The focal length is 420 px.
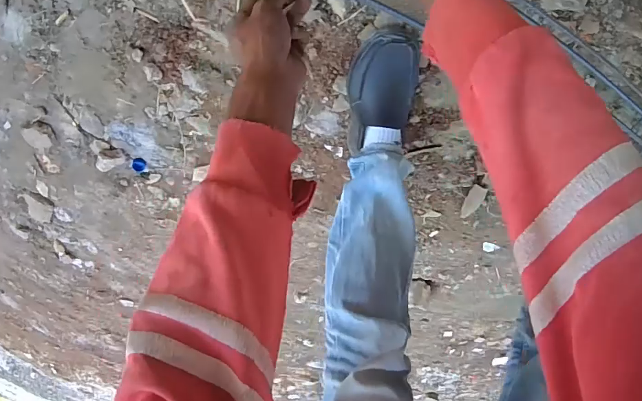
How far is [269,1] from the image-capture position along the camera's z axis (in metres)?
0.363

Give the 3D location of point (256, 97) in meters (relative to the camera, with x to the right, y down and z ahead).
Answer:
(-0.053, -0.084, 0.335)

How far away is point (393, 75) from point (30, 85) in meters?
0.762

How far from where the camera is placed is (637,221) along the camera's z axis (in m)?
0.171

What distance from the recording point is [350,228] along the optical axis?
659 mm

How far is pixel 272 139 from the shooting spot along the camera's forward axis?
331 mm

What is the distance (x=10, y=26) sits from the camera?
0.615 meters

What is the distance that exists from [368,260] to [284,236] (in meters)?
0.307

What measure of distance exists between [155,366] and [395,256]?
0.446 metres

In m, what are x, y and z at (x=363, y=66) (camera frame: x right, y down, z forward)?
(0.068, -0.212, 0.641)

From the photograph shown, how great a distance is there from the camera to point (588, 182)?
190 millimetres

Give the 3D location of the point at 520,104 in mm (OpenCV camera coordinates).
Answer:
(113, -54, 215)

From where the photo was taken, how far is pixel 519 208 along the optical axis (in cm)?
22.2

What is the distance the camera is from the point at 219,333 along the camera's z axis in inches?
9.96

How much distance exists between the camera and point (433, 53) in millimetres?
286

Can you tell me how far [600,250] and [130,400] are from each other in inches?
11.75

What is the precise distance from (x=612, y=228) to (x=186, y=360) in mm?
257
